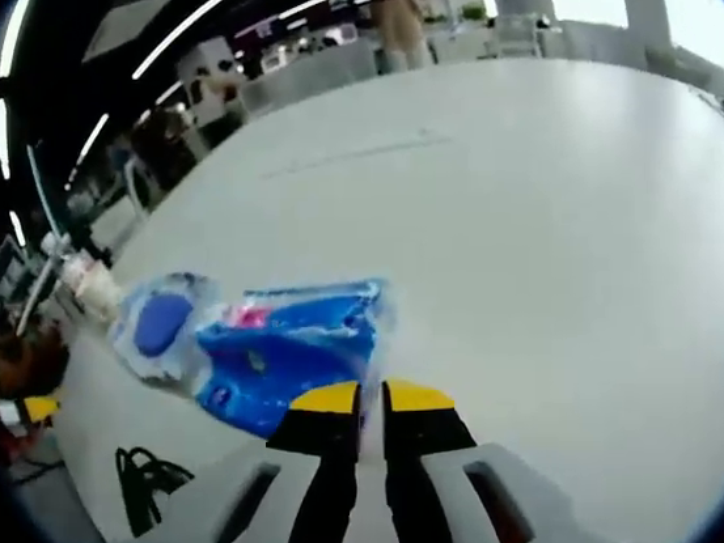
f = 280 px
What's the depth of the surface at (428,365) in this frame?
14.2cm

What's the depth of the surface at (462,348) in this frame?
14.1cm

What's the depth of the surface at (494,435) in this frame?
10.5cm

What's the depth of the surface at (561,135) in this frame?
23.8cm

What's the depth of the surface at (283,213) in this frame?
29.9cm

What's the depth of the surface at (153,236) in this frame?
45.7cm

